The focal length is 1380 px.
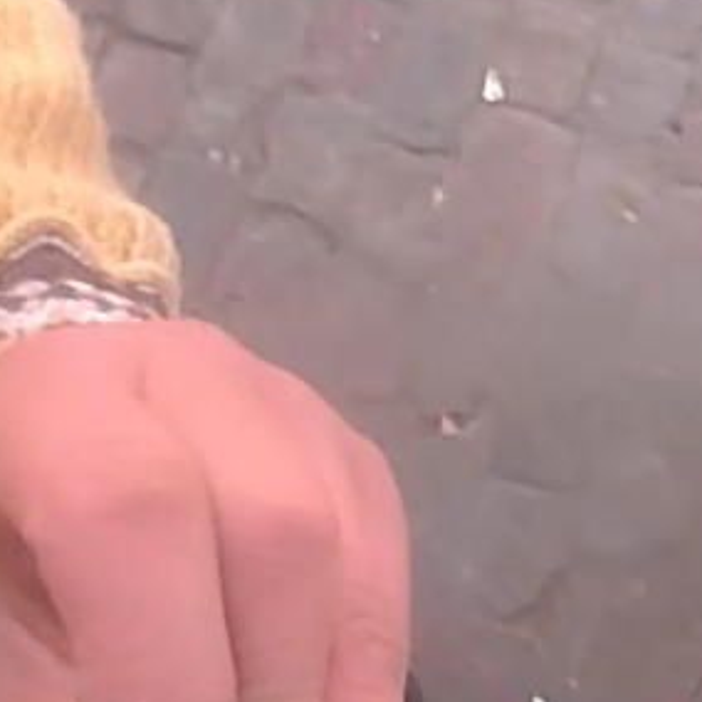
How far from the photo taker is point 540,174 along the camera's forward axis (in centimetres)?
164.3

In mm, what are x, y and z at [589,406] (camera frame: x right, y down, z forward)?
(272, 64, 1553)

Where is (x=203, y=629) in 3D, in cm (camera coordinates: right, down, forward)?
(-1.6, 3.1, 15.5)

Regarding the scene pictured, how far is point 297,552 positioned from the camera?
0.537ft

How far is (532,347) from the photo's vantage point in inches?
62.74

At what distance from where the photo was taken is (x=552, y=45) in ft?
5.576

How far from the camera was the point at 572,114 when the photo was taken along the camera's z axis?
166.2 cm

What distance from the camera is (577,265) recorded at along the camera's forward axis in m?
1.613

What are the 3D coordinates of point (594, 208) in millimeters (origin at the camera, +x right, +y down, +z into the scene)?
(288, -167, 1620)

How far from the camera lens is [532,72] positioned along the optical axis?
168.6 cm

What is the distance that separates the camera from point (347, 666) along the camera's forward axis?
0.590 ft

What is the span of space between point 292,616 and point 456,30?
1633 mm

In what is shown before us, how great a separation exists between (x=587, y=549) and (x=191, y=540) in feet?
4.516

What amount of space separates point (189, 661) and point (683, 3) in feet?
5.512

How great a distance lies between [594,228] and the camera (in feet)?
5.300
